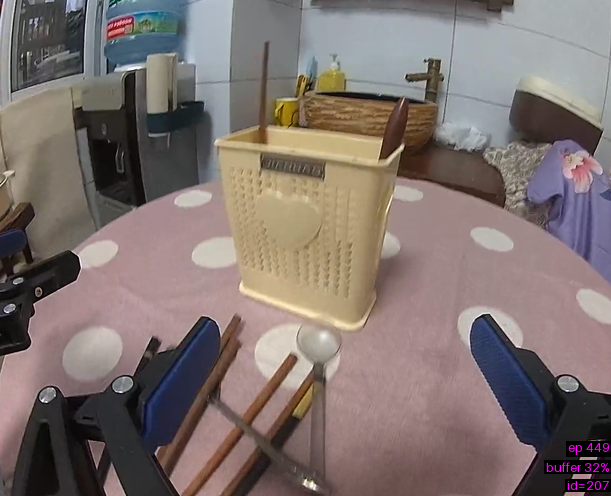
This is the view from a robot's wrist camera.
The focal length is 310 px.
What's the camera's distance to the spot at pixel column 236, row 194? approximately 251 millimeters
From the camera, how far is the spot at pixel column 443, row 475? approximately 148 millimeters
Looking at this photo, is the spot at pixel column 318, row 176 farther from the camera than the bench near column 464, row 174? no
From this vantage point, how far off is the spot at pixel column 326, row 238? approximately 232 millimeters
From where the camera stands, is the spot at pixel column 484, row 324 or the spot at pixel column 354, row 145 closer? the spot at pixel column 484, row 324
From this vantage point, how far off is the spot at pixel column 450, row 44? approximately 798 millimeters
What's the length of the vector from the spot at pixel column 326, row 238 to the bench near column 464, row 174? approximately 591 millimeters
